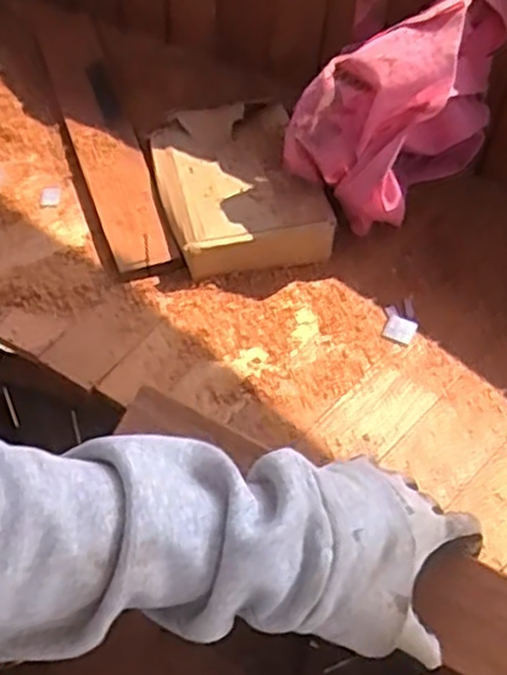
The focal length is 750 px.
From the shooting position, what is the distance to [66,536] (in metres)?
0.338

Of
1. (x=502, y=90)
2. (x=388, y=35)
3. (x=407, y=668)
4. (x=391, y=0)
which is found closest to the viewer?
(x=388, y=35)

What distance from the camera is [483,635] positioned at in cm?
43.1

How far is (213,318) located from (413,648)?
1.015 feet

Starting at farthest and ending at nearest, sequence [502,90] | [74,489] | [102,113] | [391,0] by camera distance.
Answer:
[102,113], [502,90], [391,0], [74,489]

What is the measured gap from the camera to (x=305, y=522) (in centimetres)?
37.8

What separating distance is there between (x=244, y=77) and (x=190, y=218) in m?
0.208

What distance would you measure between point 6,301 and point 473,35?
1.415 ft

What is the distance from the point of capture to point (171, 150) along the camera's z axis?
71.5 centimetres

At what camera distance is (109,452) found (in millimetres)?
389

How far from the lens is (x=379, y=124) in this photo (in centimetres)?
58.0

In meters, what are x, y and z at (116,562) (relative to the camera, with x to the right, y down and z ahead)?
(-0.064, 0.105, 0.348)

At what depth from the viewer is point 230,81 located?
777mm

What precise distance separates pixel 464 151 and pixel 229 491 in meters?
0.463

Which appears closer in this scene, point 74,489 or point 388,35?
point 74,489

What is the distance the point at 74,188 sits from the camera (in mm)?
719

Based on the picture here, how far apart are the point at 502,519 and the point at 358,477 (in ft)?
0.447

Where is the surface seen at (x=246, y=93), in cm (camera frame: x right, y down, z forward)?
(-0.6, -23.8, 75.4)

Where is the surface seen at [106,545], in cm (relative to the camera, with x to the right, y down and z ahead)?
(-6.8, 9.7, 34.6)

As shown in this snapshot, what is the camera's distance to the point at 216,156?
71.1 cm

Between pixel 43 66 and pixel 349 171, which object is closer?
pixel 349 171

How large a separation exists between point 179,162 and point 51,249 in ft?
0.457
